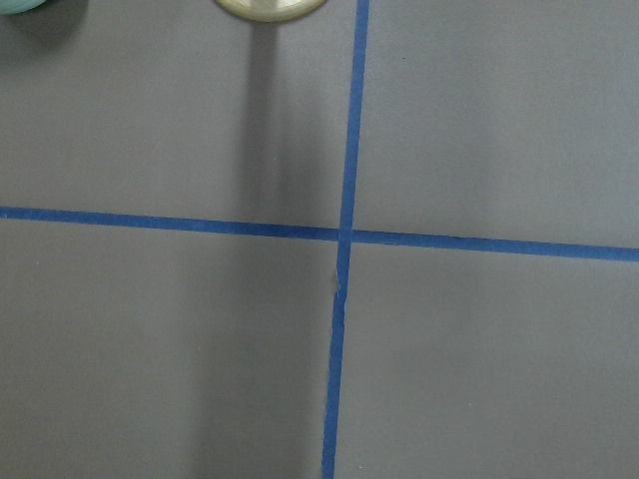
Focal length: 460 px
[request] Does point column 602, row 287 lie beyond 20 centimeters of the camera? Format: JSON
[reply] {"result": true}
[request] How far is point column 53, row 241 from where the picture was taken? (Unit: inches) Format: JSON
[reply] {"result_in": 15.2}
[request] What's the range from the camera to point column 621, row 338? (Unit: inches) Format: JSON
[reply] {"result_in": 13.7}
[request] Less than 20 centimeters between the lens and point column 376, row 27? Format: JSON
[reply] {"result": false}
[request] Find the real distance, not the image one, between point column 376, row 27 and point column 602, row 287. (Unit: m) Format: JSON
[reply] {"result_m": 0.273}
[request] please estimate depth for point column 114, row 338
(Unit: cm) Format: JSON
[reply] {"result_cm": 37.3}
